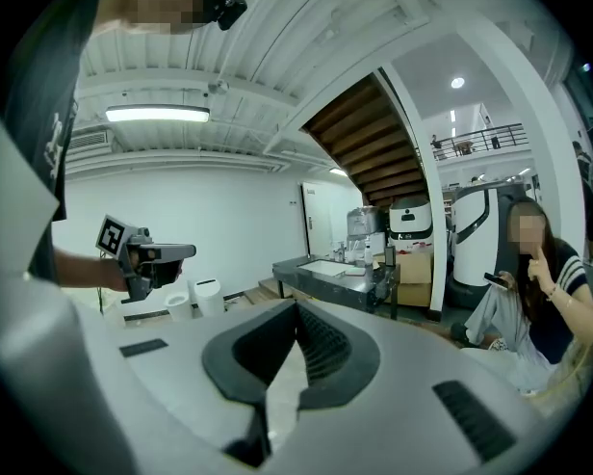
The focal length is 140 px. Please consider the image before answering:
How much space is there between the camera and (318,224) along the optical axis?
3845mm

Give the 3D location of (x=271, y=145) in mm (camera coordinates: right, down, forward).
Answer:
(-413, -1511, 2137)

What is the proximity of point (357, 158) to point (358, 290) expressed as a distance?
2260mm

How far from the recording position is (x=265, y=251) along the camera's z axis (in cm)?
300.3

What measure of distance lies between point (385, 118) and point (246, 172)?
264.3cm

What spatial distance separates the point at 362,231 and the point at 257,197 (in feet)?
7.033

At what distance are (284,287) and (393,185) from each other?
2704 millimetres

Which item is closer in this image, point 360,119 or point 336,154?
point 360,119

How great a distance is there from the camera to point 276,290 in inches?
93.10

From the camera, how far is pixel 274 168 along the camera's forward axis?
2.966 m

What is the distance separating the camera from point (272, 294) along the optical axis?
2338 millimetres

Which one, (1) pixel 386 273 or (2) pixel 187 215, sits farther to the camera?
(2) pixel 187 215

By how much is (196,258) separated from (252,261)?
3.420ft

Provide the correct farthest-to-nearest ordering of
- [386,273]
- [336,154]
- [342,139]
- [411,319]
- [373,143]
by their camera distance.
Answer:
[336,154] > [342,139] > [373,143] > [411,319] > [386,273]

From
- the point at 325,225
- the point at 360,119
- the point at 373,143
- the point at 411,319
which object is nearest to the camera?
the point at 411,319

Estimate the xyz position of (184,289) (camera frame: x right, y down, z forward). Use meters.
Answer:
(-1.743, 0.826, 1.890)

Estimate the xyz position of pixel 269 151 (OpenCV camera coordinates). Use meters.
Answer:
(-0.503, -1.547, 2.364)

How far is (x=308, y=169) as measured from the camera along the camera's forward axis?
367.7 centimetres

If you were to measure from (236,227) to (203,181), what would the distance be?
3.501 ft

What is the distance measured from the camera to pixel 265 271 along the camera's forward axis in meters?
2.997

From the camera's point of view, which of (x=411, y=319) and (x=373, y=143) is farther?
(x=373, y=143)

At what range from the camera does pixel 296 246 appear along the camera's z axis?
3487mm

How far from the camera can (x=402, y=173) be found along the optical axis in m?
2.104
